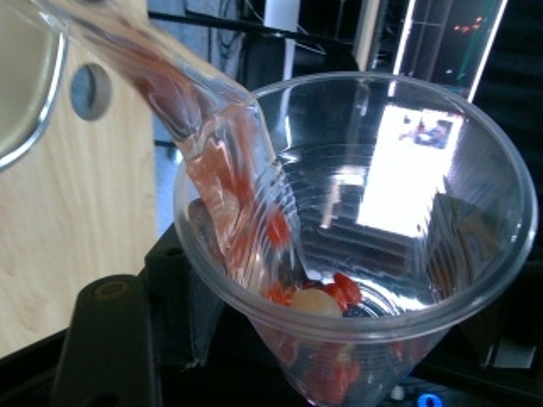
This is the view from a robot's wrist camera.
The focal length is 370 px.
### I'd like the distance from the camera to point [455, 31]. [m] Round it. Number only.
1.5

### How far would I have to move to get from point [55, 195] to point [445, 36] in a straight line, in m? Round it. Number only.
1.7

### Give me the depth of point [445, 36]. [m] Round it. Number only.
1.5

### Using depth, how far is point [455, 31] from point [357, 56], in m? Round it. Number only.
0.6

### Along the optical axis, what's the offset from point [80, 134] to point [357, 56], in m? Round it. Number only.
0.9

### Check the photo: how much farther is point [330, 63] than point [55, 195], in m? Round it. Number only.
0.8

